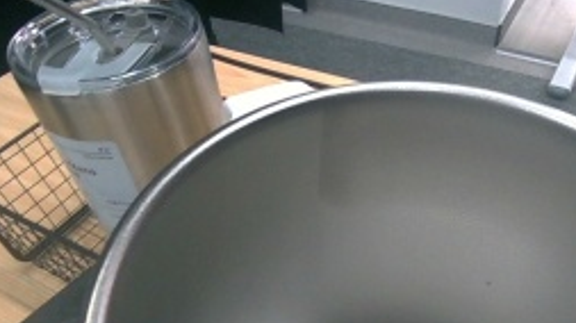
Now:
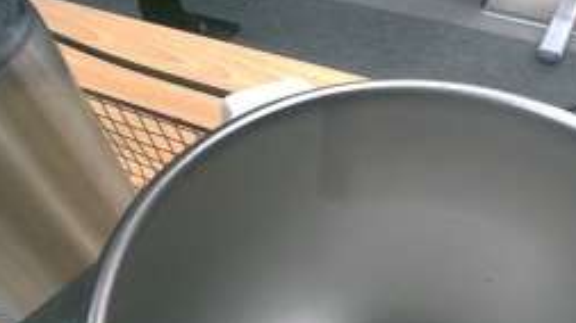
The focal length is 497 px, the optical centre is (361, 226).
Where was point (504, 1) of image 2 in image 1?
[515, 41]
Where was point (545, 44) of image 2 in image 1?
[554, 80]
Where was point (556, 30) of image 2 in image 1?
[565, 68]
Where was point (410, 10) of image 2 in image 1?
[428, 48]
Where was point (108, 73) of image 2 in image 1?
hidden
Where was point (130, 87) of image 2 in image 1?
hidden
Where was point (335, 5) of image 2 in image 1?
[357, 43]
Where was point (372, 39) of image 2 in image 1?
[391, 74]
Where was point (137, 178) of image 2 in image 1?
hidden
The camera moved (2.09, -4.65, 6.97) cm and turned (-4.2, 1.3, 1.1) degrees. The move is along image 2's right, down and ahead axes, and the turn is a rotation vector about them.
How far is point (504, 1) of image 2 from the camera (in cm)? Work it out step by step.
In image 1: (515, 41)
Lens distortion: small
Without the rotation = (515, 41) rotated by (4.2, -1.3, -1.1) degrees = (503, -3)
Parallax in y = -3 - 1 = -4 px, too small to triangulate
Depth by eye: about 169.5 cm
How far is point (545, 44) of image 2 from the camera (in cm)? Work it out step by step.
In image 1: (554, 80)
Lens distortion: small
Without the rotation = (554, 80) rotated by (4.2, -1.3, -1.1) degrees = (543, 37)
Parallax in y = 37 - 44 = -7 px, too small to triangulate
Depth by eye: about 149.8 cm
